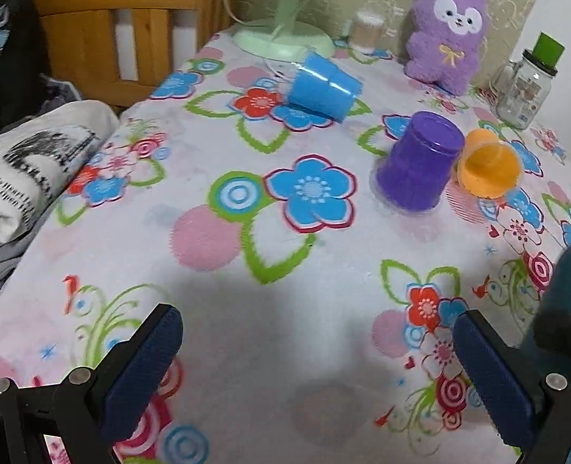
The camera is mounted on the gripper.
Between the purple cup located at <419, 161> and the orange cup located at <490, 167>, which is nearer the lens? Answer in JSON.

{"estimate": "purple cup"}

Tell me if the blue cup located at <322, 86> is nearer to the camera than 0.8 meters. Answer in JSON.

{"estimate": true}

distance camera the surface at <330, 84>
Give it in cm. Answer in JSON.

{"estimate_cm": 33.0}

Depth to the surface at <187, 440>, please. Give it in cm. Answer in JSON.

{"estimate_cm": 16.0}

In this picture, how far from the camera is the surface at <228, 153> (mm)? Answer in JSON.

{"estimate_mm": 309}

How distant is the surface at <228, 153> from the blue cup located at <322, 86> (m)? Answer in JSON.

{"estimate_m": 0.127}

